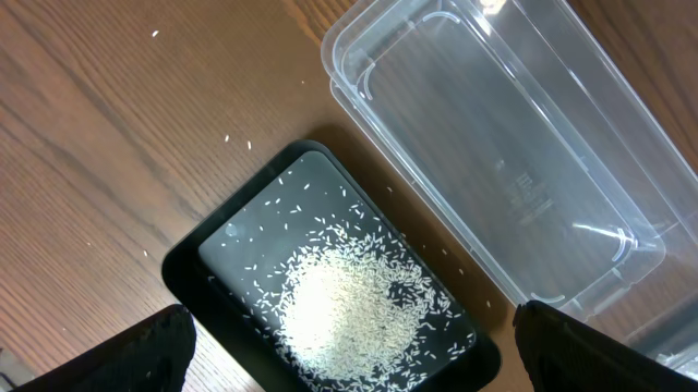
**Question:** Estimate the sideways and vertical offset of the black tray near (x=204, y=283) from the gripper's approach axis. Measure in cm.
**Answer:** 14 cm to the left, 16 cm down

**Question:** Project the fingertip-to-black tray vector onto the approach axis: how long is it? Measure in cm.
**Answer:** 20 cm

